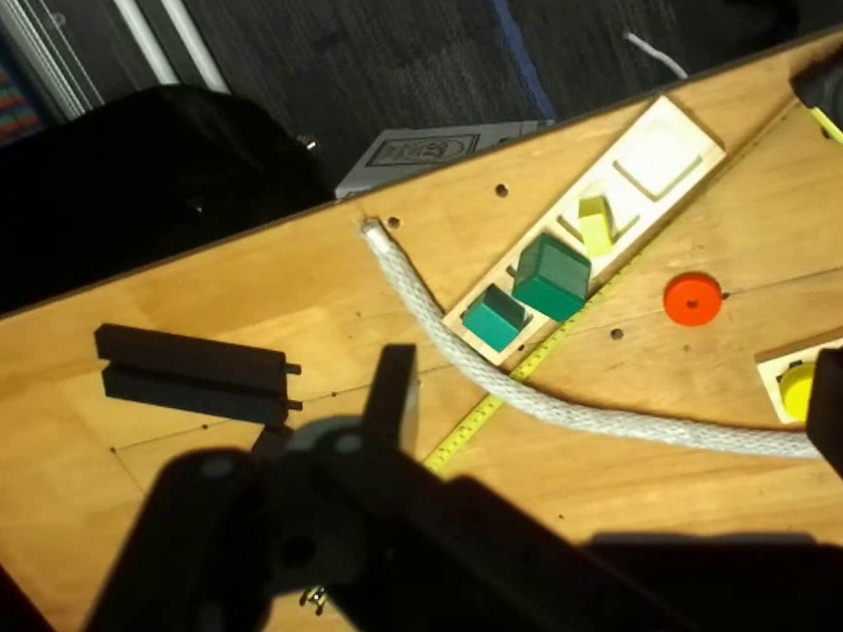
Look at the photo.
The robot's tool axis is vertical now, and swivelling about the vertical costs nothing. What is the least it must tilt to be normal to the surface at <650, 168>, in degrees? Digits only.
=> 7
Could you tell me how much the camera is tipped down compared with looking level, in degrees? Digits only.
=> 56
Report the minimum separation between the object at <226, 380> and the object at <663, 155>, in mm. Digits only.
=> 142
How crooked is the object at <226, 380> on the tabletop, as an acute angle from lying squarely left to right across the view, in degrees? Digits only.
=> 2
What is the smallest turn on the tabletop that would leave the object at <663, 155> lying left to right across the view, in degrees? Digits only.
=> 52
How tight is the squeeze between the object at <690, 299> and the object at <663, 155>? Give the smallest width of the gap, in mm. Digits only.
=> 34
